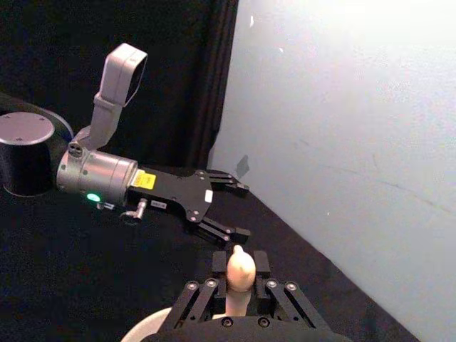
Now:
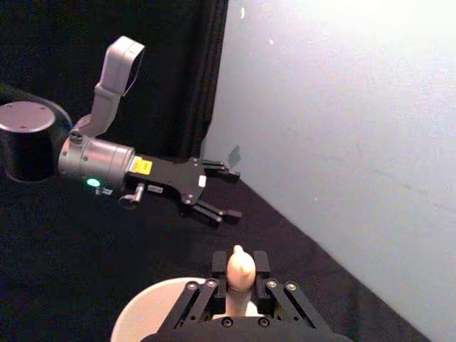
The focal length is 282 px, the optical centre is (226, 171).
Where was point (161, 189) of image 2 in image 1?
[165, 204]
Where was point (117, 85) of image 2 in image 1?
[117, 96]
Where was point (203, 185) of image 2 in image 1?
[209, 200]
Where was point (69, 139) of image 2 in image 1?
[68, 152]
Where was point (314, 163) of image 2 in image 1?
[327, 175]
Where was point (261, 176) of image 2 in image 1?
[270, 187]
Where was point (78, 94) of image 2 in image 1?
[85, 103]
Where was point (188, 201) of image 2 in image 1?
[193, 219]
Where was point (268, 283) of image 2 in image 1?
on the gripper
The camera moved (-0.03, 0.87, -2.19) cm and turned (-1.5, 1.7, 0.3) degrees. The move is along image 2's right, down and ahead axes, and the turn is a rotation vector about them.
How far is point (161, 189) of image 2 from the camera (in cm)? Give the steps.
In image 1: (165, 204)
Lens distortion: small
Corrected for the turn = (165, 204) rotated by (1.5, -1.7, -0.3) degrees = (157, 197)
Disparity in y = 197 − 189 = 8 px, too small to triangulate
Estimated depth ≈ 34.7 cm
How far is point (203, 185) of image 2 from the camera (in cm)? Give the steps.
In image 1: (209, 200)
Lens distortion: small
Corrected for the turn = (209, 200) rotated by (1.5, -1.7, -0.3) degrees = (201, 193)
Disparity in y = 193 − 185 = 8 px, too small to triangulate
Estimated depth ≈ 35.8 cm
